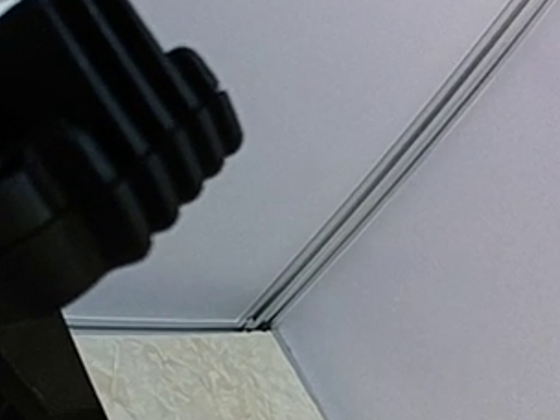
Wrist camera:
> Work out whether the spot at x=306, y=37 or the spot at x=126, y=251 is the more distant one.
the spot at x=306, y=37
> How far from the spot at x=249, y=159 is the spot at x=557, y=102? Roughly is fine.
14 inches
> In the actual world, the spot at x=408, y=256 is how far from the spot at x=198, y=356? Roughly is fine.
11 inches
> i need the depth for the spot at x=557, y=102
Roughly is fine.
26 inches
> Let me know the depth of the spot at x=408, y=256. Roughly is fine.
30 inches
